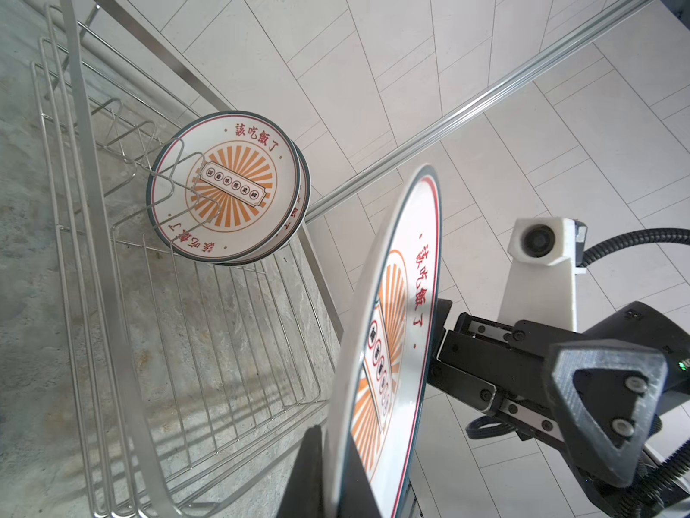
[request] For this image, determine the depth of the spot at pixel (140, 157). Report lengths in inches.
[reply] Looks like 14.3 inches.
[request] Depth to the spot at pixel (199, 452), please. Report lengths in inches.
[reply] I'd say 10.1 inches.
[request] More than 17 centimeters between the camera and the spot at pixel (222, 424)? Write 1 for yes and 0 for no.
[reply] 1
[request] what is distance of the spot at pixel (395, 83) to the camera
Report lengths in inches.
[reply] 26.3 inches or so.
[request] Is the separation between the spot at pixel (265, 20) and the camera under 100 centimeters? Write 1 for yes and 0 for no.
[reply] 1
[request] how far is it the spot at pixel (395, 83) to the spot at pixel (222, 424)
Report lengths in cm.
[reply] 69.0 centimeters or so.
